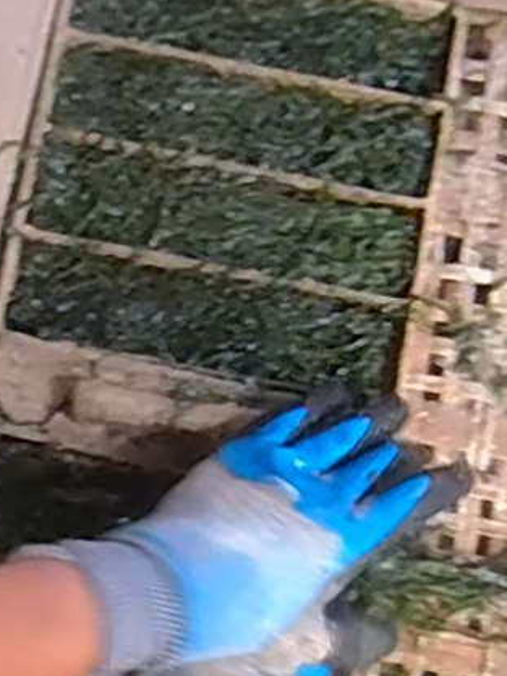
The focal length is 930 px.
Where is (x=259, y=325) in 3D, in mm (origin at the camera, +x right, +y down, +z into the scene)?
(3, -7, 526)

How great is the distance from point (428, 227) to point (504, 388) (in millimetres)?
103

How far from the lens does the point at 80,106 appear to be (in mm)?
544

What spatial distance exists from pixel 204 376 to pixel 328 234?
10.9cm

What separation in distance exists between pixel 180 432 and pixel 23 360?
0.09m

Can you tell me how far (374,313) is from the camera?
0.53m

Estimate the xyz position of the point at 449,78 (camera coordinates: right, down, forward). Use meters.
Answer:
(0.114, -0.150, 0.566)

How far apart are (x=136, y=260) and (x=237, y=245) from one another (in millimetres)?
57

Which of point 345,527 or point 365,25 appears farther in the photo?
point 365,25

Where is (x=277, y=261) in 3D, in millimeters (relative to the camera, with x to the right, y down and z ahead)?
(13, -42, 534)

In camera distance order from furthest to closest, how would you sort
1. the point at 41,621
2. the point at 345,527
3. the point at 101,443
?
1. the point at 101,443
2. the point at 345,527
3. the point at 41,621

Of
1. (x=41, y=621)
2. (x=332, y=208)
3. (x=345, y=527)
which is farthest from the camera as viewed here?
(x=332, y=208)

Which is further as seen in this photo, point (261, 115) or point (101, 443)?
point (261, 115)

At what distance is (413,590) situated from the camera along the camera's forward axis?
0.51m

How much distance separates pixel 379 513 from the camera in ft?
1.39

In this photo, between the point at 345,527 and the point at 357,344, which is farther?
the point at 357,344

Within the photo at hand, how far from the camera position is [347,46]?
0.56 metres

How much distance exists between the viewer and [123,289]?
0.53 metres

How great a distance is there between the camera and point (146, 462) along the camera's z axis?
49.8cm

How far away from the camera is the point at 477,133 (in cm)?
57.5

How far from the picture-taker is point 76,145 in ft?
1.76

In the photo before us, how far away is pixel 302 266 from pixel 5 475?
0.20 m

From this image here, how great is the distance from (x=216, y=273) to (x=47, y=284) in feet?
0.31
